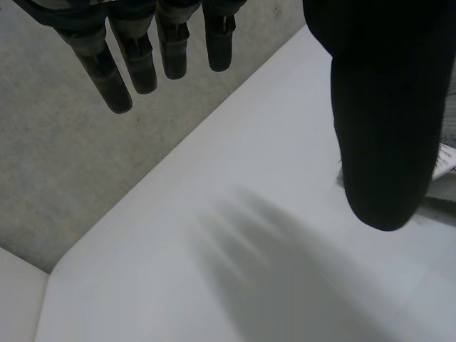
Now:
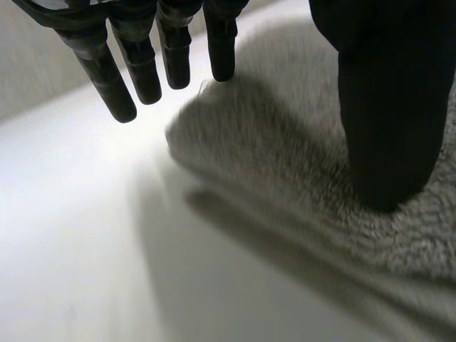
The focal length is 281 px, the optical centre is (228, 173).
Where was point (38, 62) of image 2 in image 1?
[108, 163]
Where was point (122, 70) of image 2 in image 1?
[180, 143]
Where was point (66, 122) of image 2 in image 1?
[165, 209]
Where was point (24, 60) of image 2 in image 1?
[97, 166]
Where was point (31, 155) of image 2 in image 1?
[156, 253]
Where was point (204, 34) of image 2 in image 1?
[241, 86]
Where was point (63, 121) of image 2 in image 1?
[161, 209]
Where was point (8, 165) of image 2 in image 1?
[137, 269]
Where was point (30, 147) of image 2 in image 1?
[146, 244]
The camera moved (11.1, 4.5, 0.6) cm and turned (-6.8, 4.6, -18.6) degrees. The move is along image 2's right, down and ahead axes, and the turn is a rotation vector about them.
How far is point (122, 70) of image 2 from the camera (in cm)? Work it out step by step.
In image 1: (180, 143)
Lens distortion: small
With the camera's turn undone = (180, 143) rotated by (6.8, -4.6, 18.6) degrees = (174, 90)
Parallax in x = 174 - 122 = 52 px
Pixels from centre = 174 - 228 = -54 px
Depth = (focal length × move right - pixels from centre × move ahead) / parallax = (281 × 11.1 - (-54) × 0.6) / 52 = (3119.1 - (-32.4)) / 52 = 3151.5 / 52 = 60.6 cm
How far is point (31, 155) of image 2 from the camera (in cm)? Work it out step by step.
In image 1: (156, 253)
Lens distortion: small
With the camera's turn undone = (156, 253) rotated by (6.8, -4.6, 18.6) degrees = (117, 190)
Parallax in x = 117 - 31 = 86 px
Pixels from centre = 117 - 228 = -111 px
Depth = (focal length × move right - pixels from centre × move ahead) / parallax = (281 × 11.1 - (-111) × 0.6) / 86 = (3119.1 - (-66.6)) / 86 = 3185.7 / 86 = 37.0 cm
